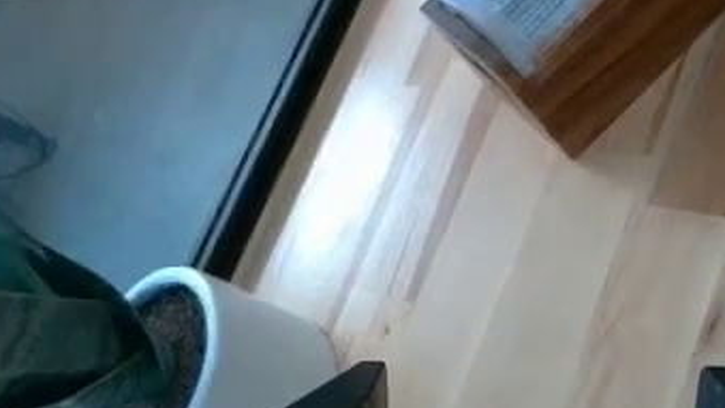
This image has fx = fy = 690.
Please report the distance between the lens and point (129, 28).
3.18 m
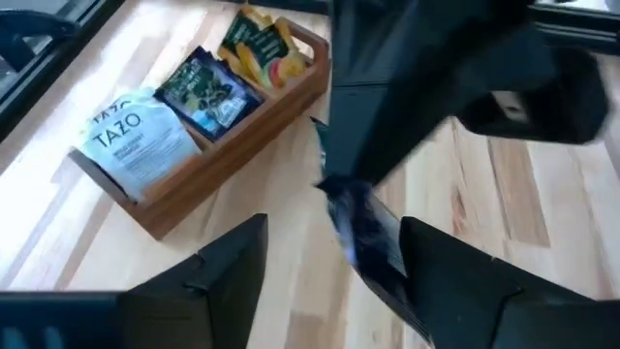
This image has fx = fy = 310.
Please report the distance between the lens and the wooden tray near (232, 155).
0.29 m
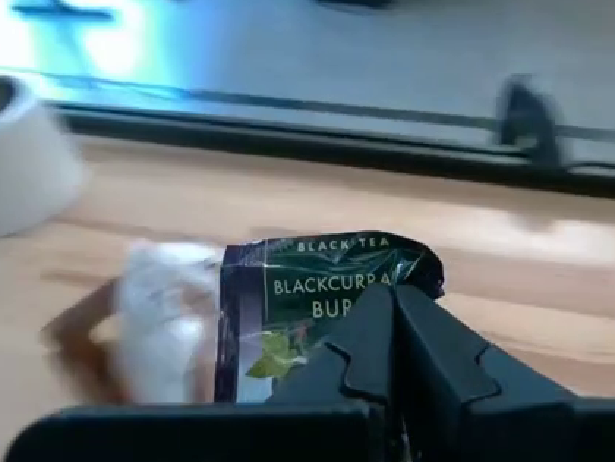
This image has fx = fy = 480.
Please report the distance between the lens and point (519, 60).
2.21 m
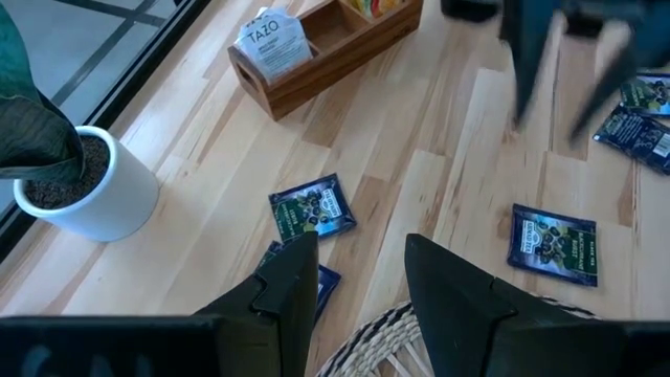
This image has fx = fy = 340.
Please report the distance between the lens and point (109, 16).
1.98 m
